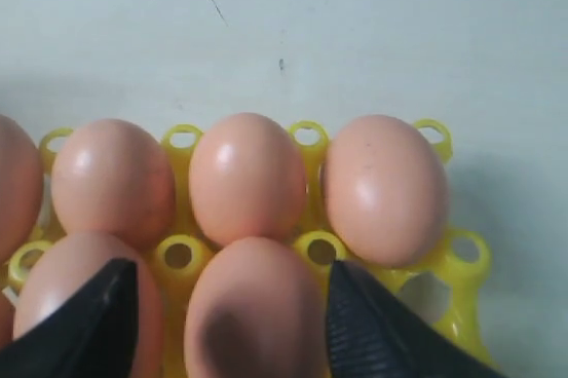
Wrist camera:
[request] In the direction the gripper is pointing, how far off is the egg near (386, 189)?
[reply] 4.1 centimetres
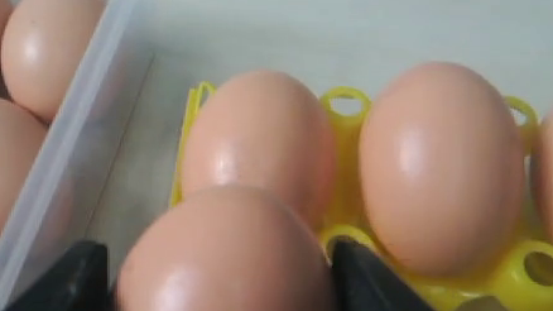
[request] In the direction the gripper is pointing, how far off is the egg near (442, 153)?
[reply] 3.2 centimetres
